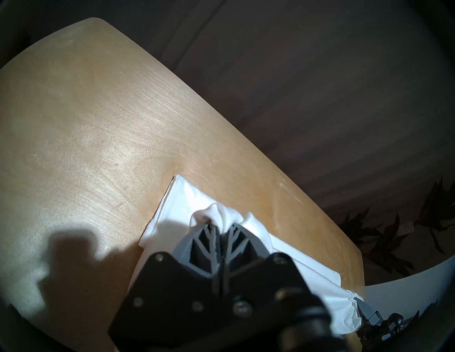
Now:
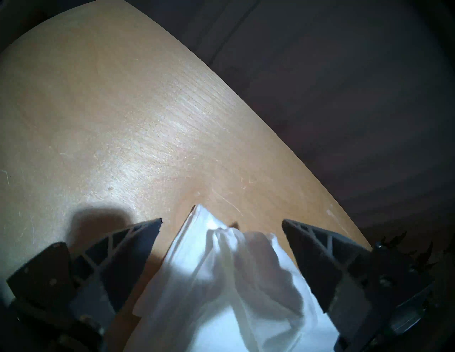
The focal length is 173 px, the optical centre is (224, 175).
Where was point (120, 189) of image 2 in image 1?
[123, 164]
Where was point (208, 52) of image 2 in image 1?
[172, 56]
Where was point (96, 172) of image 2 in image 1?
[105, 153]
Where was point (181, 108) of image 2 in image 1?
[158, 108]
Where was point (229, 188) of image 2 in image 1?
[199, 164]
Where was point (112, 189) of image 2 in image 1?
[118, 164]
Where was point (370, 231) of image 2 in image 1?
[334, 210]
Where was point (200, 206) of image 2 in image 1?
[178, 176]
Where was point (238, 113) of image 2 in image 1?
[202, 111]
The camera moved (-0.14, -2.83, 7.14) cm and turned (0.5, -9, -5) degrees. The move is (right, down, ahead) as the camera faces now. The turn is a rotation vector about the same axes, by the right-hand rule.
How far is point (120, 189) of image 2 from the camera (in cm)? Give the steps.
Same point in image 1: (123, 164)
Lens distortion: too large to triangulate
Depth ≈ 12.2 cm
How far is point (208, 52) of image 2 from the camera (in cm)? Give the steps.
Same point in image 1: (172, 56)
Lens distortion: too large to triangulate
Depth ≈ 69.2 cm
